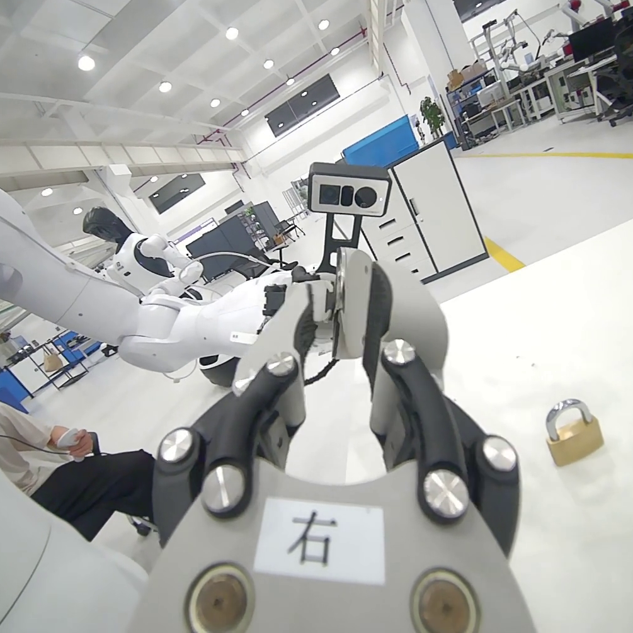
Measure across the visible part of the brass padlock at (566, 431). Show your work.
Real size ~ 4.4 cm
Edges: (546, 442), (596, 417)
Apparent size = sqrt((596 - 546)**2 + (442 - 417)**2) = 56 px
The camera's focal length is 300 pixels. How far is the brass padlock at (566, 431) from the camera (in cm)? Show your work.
Distance from the camera = focal length * real size / apparent size = 300 * 4.4 / 56 = 23.6 cm
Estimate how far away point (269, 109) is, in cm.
597.0
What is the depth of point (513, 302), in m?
0.472
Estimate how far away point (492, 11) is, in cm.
528.1
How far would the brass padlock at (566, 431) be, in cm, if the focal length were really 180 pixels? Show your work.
Distance from the camera = focal length * real size / apparent size = 180 * 4.4 / 56 = 14.1 cm
